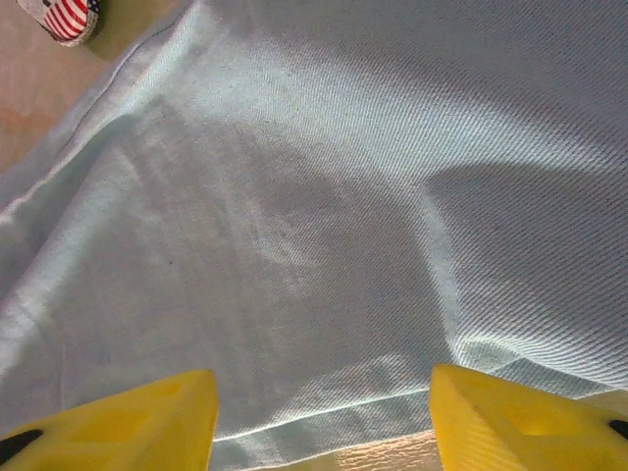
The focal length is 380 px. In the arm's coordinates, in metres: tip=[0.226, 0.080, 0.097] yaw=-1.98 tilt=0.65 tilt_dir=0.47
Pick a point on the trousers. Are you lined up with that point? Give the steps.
Trousers: at (324, 246)
Spot straight below the gripper: (420, 312)
Gap right in the picture ≈ -0.046 m
Gap up in the picture ≈ 0.028 m
Picture right, in the arm's axes = (cos(yaw), sin(yaw)) = (cos(-1.98), sin(-1.98)) = (-0.398, -0.917)
Picture up, in the arm's axes = (-sin(yaw), cos(yaw)) = (0.917, -0.398)
Move = gap right * picture right + gap up * picture up = -0.046 * (-0.398, -0.917) + 0.028 * (0.917, -0.398) = (0.044, 0.031) m
Target = tip + move = (0.226, 0.080) + (0.044, 0.031) = (0.270, 0.111) m
Distance to move = sqrt(0.044^2 + 0.031^2) = 0.054 m
Lined up (within 0.02 m)? 0.054 >= 0.02, so no
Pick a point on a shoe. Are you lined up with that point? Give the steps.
Shoe: at (64, 18)
Spot straight below the gripper: (420, 312)
Gap right in the picture ≈ -0.212 m
Gap up in the picture ≈ 0.171 m
Picture right, in the arm's axes = (cos(yaw), sin(yaw)) = (cos(-1.98), sin(-1.98)) = (-0.398, -0.917)
Picture up, in the arm's axes = (-sin(yaw), cos(yaw)) = (0.917, -0.398)
Move = gap right * picture right + gap up * picture up = -0.212 * (-0.398, -0.917) + 0.171 * (0.917, -0.398) = (0.241, 0.126) m
Target = tip + move = (0.226, 0.080) + (0.241, 0.126) = (0.467, 0.206) m
Distance to move = sqrt(0.241^2 + 0.126^2) = 0.272 m
Lined up (within 0.02 m)? 0.272 >= 0.02, so no
